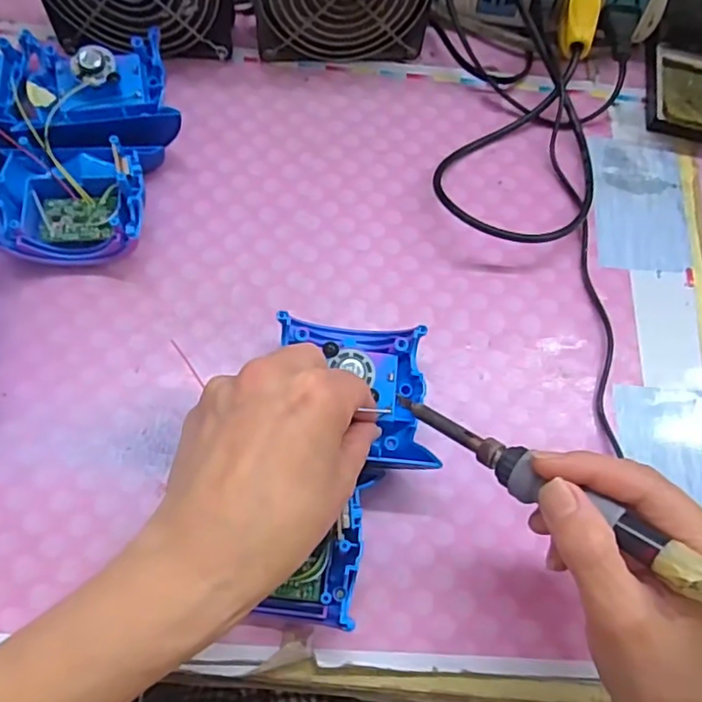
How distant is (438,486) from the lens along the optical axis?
33.7 centimetres

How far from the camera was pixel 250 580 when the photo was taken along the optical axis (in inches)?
8.57

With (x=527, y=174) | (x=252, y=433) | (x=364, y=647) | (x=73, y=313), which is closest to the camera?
(x=252, y=433)

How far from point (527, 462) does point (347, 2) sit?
0.328 m

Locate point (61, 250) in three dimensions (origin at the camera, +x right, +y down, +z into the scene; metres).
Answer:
(-0.170, -0.059, 0.366)

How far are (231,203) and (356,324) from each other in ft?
0.391

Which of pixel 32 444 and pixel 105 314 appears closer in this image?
pixel 32 444

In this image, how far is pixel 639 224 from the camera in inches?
16.40

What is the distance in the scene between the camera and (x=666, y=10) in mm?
447

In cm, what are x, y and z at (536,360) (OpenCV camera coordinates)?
(11.4, 0.6, 37.4)

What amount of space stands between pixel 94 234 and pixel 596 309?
1.018 feet

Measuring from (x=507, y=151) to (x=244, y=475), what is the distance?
0.317 metres

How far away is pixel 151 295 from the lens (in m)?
0.375

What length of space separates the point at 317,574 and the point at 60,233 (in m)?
0.244

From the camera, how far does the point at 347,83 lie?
451 millimetres

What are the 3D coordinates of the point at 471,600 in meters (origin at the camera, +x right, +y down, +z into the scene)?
(0.063, 0.131, 0.315)

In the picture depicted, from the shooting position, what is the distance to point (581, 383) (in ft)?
1.209

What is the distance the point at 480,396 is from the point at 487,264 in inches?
3.59

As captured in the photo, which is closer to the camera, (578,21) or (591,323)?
(591,323)

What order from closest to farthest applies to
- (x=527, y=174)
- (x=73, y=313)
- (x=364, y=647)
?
(x=364, y=647), (x=73, y=313), (x=527, y=174)

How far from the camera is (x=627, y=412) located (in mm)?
363

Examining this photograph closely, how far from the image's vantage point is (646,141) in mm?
447

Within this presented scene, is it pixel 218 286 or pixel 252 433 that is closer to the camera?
pixel 252 433
